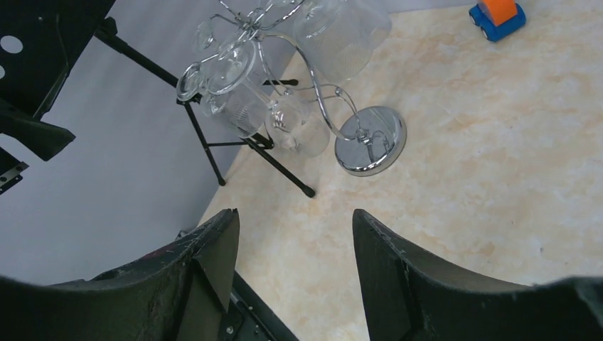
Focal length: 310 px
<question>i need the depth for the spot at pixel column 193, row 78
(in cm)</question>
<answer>39.7 centimetres.</answer>
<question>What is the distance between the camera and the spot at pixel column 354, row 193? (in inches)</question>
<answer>22.9 inches.</answer>
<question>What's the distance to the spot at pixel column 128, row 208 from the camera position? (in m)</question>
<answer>0.801 metres.</answer>
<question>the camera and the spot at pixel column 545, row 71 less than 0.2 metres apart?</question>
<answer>No.</answer>
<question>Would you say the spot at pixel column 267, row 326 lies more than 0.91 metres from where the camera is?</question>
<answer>No.</answer>
